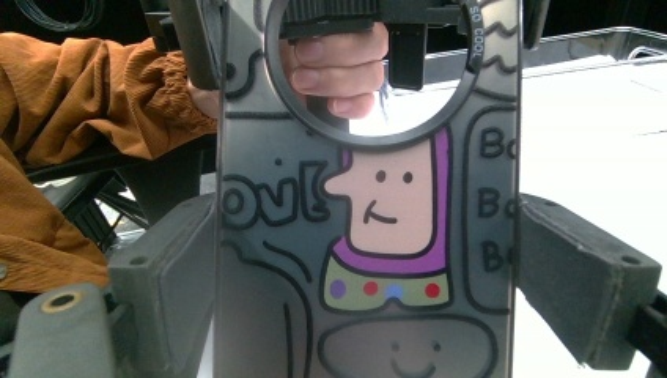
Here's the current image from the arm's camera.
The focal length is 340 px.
### From this vantage point, how far off is point [291, 164] (cm)? Roughly is fine. Digits only.
8

### Point to the can.
Not in frame

### distance from camera to the translucent grey plastic phone case at [370, 237] (cm)? Roughly is fine. Digits only.
8

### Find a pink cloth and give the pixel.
Not in the image

